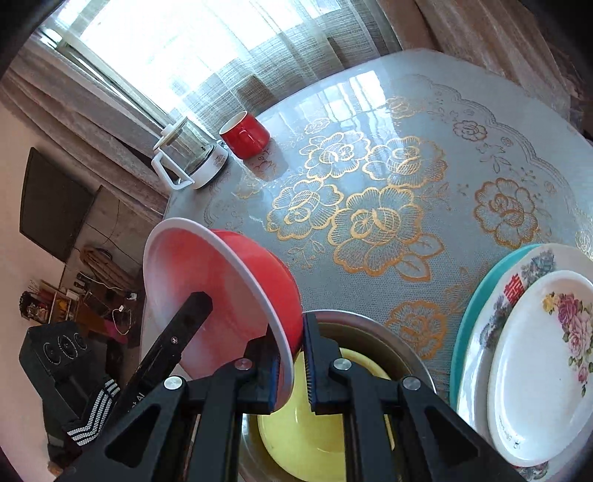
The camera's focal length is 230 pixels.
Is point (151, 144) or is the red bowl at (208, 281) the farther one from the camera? point (151, 144)
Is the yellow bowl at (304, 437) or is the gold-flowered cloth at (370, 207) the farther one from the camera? gold-flowered cloth
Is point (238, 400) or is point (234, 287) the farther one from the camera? point (234, 287)
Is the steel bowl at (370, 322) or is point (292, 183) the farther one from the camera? point (292, 183)
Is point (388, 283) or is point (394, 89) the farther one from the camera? point (394, 89)
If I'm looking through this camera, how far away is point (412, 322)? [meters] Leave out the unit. 0.176
